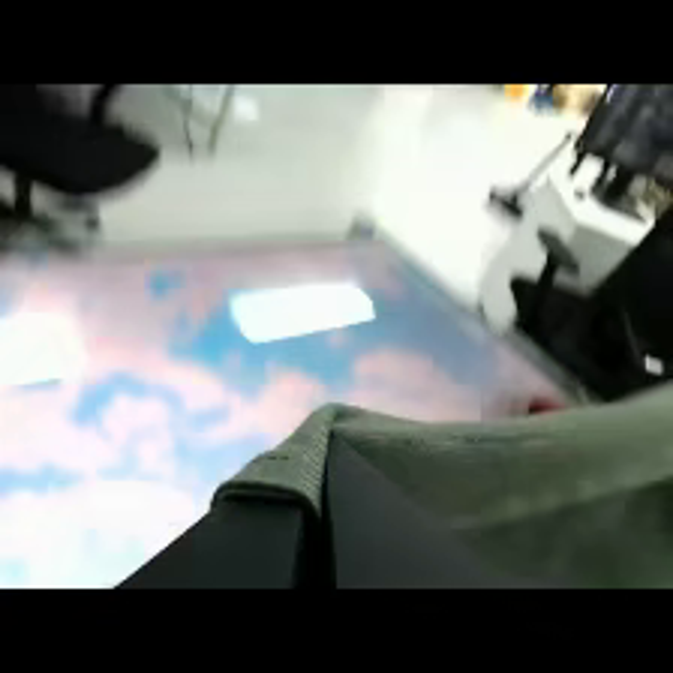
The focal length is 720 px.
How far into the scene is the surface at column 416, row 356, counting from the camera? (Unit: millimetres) Approximately 1168 millimetres.
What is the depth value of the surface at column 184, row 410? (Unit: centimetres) Approximately 87.1 centimetres.
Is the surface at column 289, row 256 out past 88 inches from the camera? No.
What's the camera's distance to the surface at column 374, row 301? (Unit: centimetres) Approximately 125.2 centimetres.
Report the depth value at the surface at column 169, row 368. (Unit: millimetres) Approximately 919 millimetres.
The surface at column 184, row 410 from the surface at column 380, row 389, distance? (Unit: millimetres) Approximately 315 millimetres.
